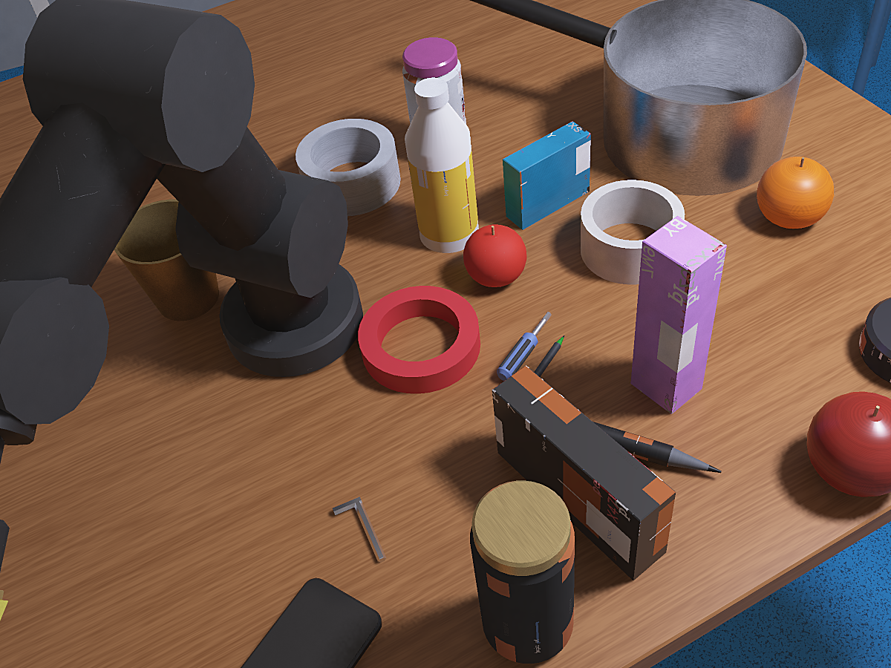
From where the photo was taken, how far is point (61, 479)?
836 mm

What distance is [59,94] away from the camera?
614mm

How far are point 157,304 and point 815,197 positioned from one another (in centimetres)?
63.9

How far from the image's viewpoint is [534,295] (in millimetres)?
926

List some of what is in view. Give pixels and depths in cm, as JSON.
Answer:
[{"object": "screwdriver", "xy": [520, 351], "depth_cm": 86.0}]

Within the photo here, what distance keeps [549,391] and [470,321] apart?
0.534ft

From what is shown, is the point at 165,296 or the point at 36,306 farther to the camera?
the point at 165,296

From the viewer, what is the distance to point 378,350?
2.842 ft

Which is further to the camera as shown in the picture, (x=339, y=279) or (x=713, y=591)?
(x=339, y=279)

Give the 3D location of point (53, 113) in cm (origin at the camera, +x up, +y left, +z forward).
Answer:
(14.3, 25.5, 62.4)

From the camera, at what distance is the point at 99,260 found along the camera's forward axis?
2.120 feet

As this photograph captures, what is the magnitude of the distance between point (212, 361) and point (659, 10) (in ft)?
1.986

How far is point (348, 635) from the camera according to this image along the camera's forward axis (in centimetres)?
70.7

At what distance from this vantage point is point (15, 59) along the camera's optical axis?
2996 millimetres

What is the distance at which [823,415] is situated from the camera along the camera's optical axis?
0.734 m

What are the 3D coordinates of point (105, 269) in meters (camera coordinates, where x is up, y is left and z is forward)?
(0.067, 0.357, 1.008)

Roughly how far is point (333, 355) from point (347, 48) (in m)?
0.532
